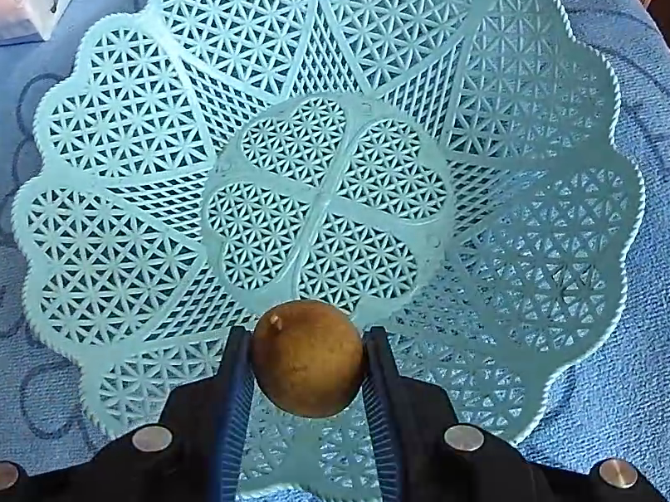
Prompt: in the photo, does the light-blue lattice basket at <371, 127> have to go down or up to get to the kiwi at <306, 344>?
Response: Down

Prompt: If someone dragged the kiwi to the light-blue lattice basket at <371, 127>, would that drag bring the object closer to the camera or farther from it?
Response: Farther

Prompt: Is the kiwi thinner than 0.01m across? Write 1 for yes and 0 for no.
Response: 0

